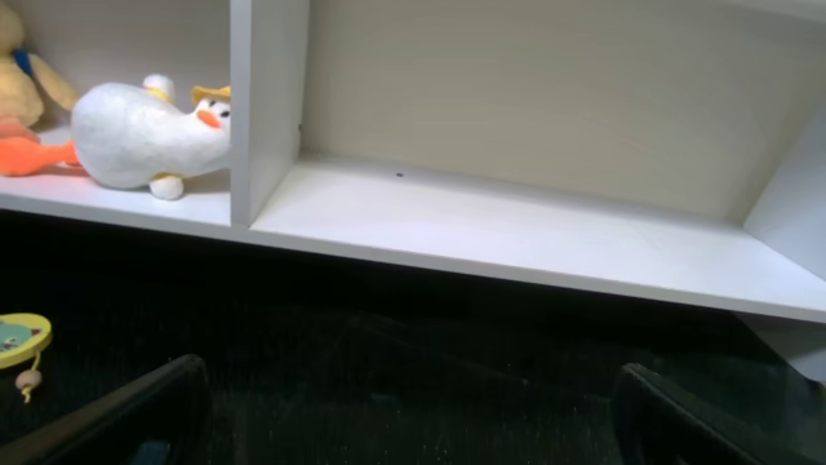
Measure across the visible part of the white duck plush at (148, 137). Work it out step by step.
True span ≈ 8.8 cm
Endpoints: (141, 184), (159, 76)
Span in the image = √((159 − 141)² + (184 − 76)²) = 109 px
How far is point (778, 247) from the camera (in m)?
0.483
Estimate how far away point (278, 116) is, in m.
0.349
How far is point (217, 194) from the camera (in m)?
0.340
